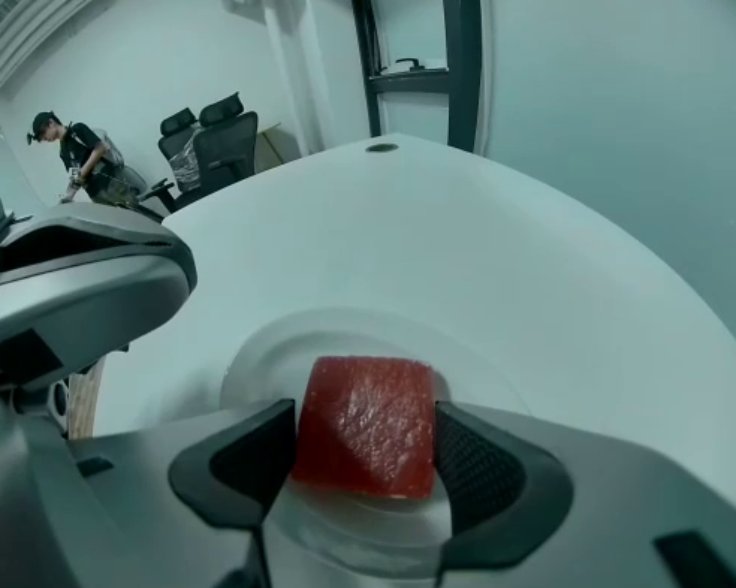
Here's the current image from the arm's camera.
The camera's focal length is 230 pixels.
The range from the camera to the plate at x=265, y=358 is 13.7 cm.
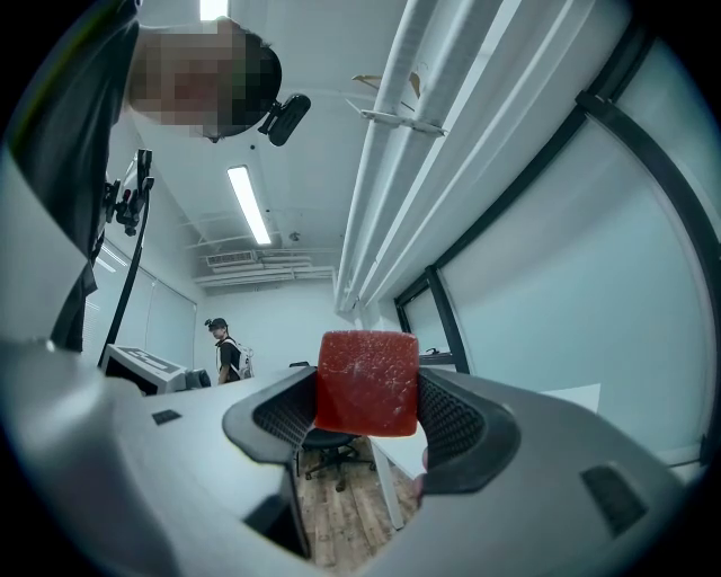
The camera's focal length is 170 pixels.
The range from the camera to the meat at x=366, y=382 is 8.6 cm.
